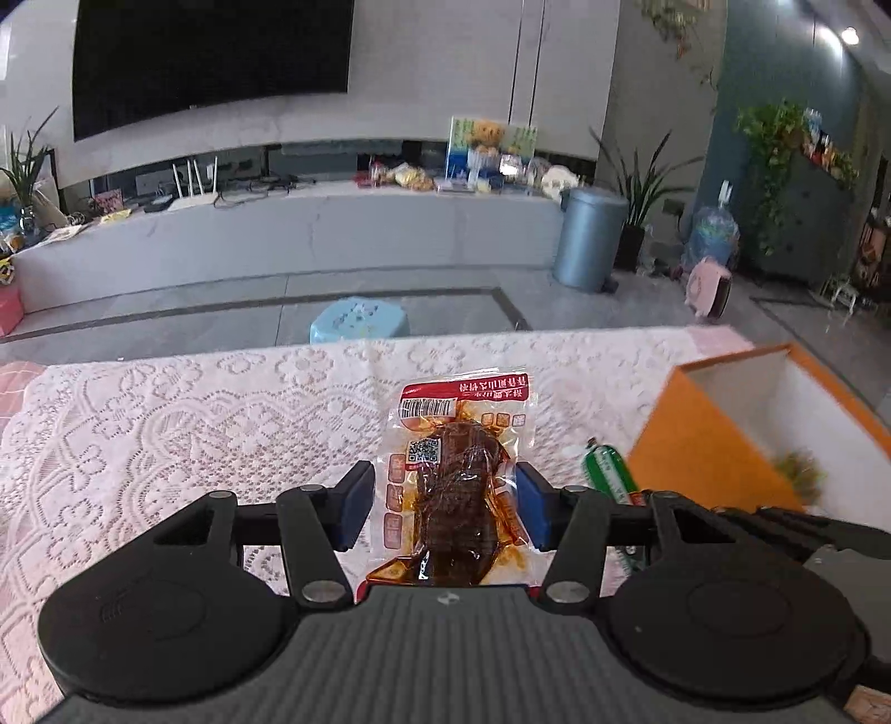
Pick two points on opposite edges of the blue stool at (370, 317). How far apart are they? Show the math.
Actual span ≈ 23.1 cm
Edge pixels: (313, 322), (405, 315)
Apparent span = √((405 − 313)² + (322 − 315)²) = 92 px
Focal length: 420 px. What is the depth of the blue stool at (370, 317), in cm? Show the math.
Depth = focal length × actual span ÷ apparent span = 420 × 23.1 ÷ 92 = 105.5 cm
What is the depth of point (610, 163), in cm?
177.8
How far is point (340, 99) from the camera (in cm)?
135.0
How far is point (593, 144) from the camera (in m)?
1.708
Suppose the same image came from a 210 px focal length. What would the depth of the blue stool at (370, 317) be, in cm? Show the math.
Depth = focal length × actual span ÷ apparent span = 210 × 23.1 ÷ 92 = 52.7 cm
